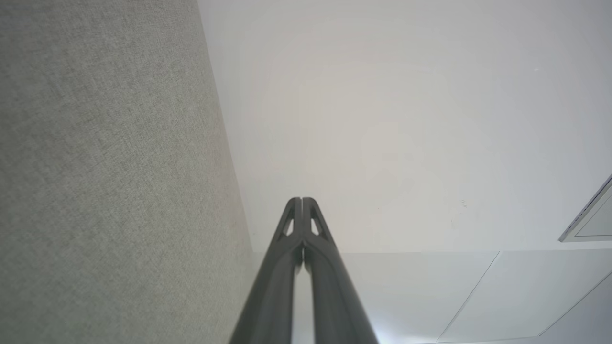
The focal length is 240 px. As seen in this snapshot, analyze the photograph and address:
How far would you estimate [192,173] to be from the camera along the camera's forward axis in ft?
0.809

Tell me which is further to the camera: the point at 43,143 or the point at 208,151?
the point at 208,151

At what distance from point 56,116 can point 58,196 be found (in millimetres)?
42

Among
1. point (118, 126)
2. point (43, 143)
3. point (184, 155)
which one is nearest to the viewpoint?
point (43, 143)

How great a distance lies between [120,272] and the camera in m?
0.153

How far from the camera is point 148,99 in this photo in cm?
18.4

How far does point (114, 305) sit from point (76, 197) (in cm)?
7.7

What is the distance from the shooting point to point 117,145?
0.506 ft

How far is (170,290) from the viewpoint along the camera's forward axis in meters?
0.204

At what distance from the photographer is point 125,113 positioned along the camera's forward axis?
0.161 metres

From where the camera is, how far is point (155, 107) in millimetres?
193

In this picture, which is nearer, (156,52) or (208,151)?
(156,52)

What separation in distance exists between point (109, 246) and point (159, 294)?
70 millimetres

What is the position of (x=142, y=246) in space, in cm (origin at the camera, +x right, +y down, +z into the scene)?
(-12.2, 6.1, 17.2)

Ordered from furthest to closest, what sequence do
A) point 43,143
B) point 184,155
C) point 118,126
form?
point 184,155, point 118,126, point 43,143

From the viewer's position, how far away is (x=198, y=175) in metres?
0.257

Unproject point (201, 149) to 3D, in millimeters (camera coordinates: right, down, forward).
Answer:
(-119, -17, 269)

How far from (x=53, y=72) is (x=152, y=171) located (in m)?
0.089

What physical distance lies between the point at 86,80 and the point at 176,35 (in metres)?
0.126

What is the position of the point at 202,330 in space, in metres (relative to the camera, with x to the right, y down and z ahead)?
(-0.113, 0.182, 0.250)

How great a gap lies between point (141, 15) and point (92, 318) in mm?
218

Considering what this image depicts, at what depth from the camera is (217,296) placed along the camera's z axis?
0.291 metres
